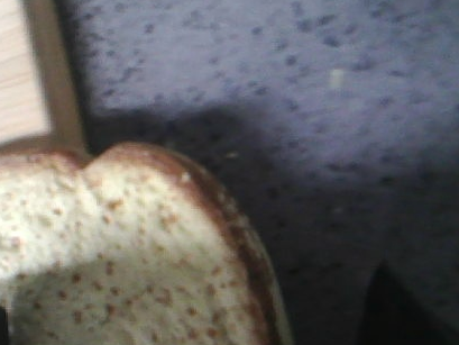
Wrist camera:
Should a planner that only sees the left half of the picture be able to grasp the bread seen at (131, 277)?
(A) no
(B) yes
Answer: (B) yes
Of the two sideways gaps around the bread seen at (131, 277), is the gap to the left border the smaller one?
(A) no
(B) yes
Answer: (B) yes
